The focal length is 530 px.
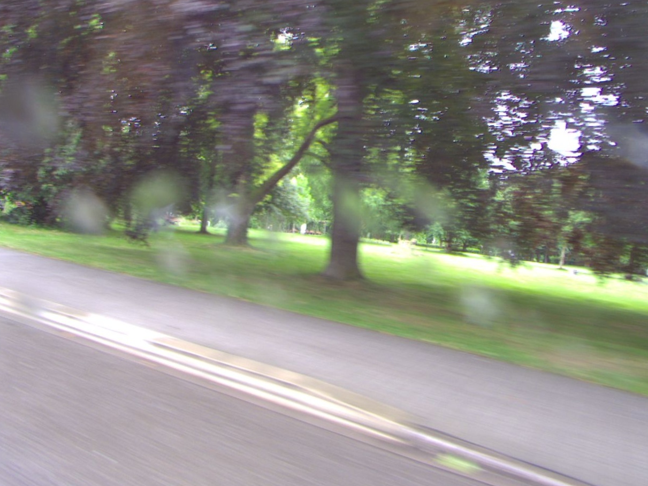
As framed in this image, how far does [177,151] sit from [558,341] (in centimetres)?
869

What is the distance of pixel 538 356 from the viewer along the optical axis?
7328 mm

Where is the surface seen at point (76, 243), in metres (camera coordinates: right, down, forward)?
(-7.76, 0.00, 16.07)

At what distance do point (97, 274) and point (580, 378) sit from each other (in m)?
8.20

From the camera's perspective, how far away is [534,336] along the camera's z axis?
8509mm

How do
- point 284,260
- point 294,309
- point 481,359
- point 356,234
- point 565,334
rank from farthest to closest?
point 284,260 > point 356,234 > point 565,334 > point 294,309 > point 481,359

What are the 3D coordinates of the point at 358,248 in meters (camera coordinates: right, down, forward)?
(0.78, 0.12, 12.47)

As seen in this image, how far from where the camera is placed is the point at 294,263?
19.6 metres

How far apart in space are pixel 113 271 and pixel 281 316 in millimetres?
4507

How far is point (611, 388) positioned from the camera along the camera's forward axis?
633 centimetres

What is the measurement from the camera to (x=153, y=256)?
49.3 feet

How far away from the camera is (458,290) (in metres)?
16.0

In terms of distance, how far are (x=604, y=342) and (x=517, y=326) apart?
1.33 meters

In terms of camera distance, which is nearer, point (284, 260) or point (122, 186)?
point (122, 186)

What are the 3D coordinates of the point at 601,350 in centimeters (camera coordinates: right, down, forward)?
(409, 152, 811)

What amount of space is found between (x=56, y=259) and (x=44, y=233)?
8.66 m

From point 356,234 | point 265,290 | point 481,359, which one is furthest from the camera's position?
point 356,234

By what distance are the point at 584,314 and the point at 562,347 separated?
5839 mm

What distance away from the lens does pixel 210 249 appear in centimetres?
2084

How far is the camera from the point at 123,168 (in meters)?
12.9

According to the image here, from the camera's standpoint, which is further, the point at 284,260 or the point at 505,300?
the point at 284,260

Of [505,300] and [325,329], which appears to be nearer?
[325,329]

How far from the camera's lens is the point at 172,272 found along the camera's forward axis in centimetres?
1136
